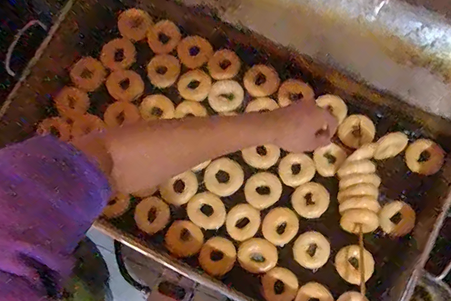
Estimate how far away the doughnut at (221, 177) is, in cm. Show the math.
Edges: (203, 177), (244, 177)
Physical span ≈ 8.6 cm
Span in pixels = 244 - 203 = 41 px
Focal length ≈ 390 px
Depth = focal length · physical span / span in pixels = 390 · 8.6 / 41 = 81.8 cm
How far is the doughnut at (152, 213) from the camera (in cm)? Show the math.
Edges: (152, 195), (152, 235)
Physical span ≈ 8.2 cm
Span in pixels = 235 - 195 = 40 px
Depth = focal length · physical span / span in pixels = 390 · 8.2 / 40 = 79.9 cm
